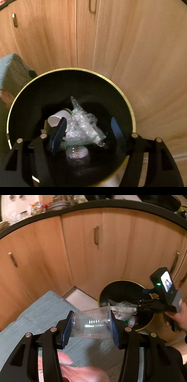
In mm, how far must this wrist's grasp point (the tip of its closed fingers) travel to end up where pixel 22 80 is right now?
254

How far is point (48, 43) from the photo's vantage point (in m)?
0.456

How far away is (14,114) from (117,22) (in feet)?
1.053

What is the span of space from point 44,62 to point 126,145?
684 mm

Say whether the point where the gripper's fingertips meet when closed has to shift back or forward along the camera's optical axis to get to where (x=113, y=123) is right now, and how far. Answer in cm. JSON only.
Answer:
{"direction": "back", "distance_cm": 2.8}

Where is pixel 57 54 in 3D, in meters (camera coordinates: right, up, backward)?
(-0.255, 0.280, -0.556)

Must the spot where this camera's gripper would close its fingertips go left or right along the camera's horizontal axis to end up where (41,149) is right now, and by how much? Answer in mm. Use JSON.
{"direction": "left", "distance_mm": 36}

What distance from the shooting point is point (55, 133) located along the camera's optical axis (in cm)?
7.5

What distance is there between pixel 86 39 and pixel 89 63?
13.0 centimetres

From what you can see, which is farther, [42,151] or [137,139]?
[137,139]

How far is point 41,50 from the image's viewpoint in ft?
1.556

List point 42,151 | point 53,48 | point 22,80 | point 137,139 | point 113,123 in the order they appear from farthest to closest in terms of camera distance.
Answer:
point 53,48 > point 22,80 > point 113,123 > point 137,139 > point 42,151

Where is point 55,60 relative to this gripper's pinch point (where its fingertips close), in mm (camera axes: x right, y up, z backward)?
(-274, 289, -457)

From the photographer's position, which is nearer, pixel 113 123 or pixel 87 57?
pixel 113 123

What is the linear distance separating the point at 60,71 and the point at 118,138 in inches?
6.10

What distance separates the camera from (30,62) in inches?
19.60

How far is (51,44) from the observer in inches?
18.61

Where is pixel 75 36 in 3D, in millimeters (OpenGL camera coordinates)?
(-115, 383, -495)

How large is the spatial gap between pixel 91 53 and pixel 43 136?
14.93 inches

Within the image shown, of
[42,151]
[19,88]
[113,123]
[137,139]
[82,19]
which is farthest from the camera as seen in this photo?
[82,19]

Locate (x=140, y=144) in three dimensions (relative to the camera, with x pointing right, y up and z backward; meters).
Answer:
(0.043, -0.045, -0.061)

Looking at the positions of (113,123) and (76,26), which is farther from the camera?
(76,26)

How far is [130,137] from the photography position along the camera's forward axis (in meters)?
0.076

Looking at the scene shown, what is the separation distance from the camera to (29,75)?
0.265m

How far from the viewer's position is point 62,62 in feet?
2.046

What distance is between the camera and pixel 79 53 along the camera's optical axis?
0.562 meters

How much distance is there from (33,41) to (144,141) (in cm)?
65.9
